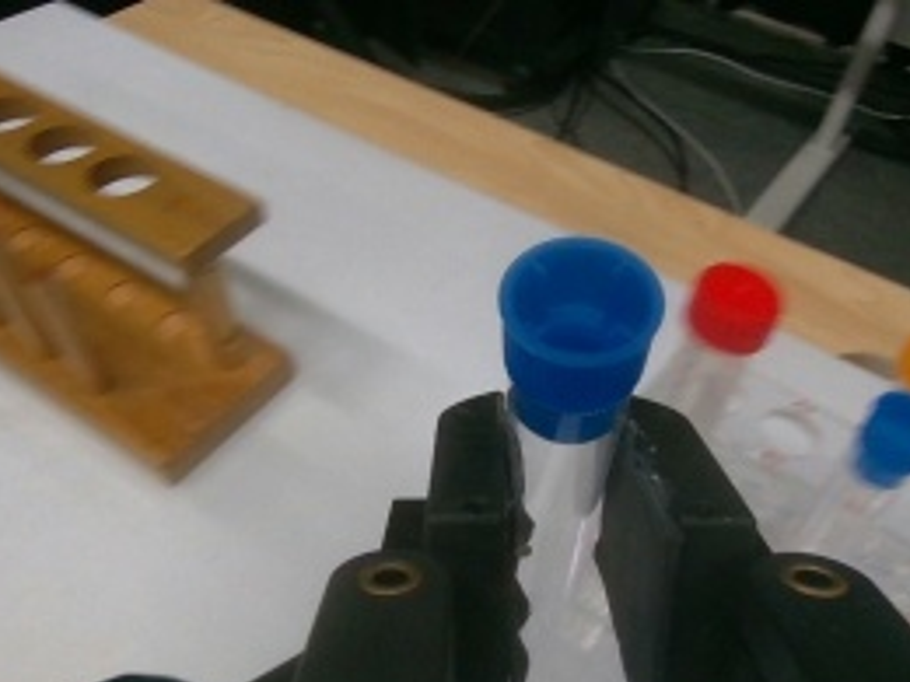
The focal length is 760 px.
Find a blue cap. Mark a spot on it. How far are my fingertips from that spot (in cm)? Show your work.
Where the fingertips would meet: pixel (542, 462), depth ≈ 11.2 cm
Blue cap: pixel (579, 292), depth ≈ 7.4 cm
Forward = object depth - fingertip depth = 7.4 - 11.2 = -3.8 cm
Right of the fingertips ≈ 0.1 cm
Down from the fingertips ≈ -1.9 cm
Total distance = √(forward² + right² + down²) = √((-3.8)² + 0.1² + (-1.9)²) = 4.2 cm
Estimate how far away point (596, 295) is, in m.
0.07
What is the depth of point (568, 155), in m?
0.46
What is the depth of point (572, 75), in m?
1.69
